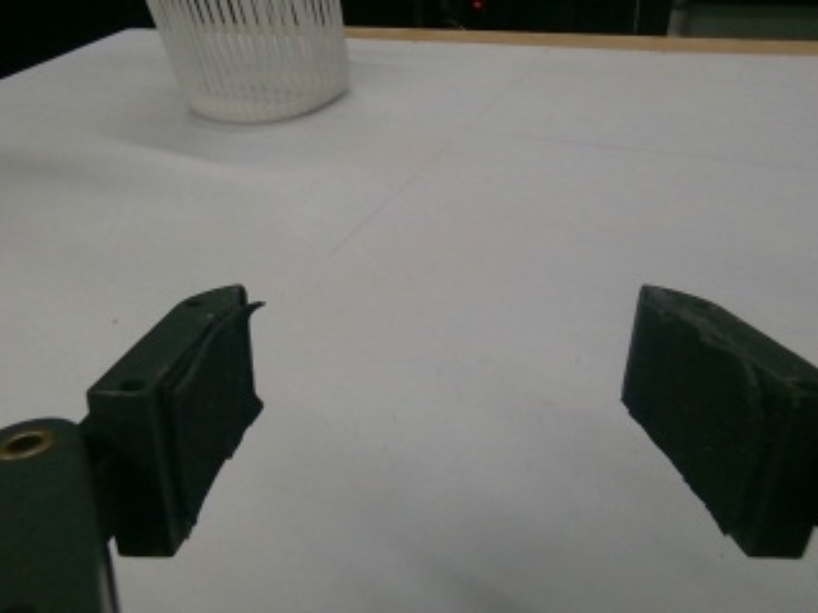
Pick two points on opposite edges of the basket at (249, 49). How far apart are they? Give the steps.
Actual size ≈ 11.4 cm
Opposite edges: (172, 61), (346, 61)
Size in the image = 346 - 172 = 174 px
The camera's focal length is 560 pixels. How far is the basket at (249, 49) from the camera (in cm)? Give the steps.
Depth = focal length × actual size / size in the image = 560 × 11.4 / 174 = 36.7 cm
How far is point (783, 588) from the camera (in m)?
0.127
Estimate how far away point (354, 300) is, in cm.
22.2
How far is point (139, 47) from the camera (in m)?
0.570
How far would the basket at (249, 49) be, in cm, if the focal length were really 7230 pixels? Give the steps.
Depth = focal length × actual size / size in the image = 7230 × 11.4 / 174 = 473.7 cm
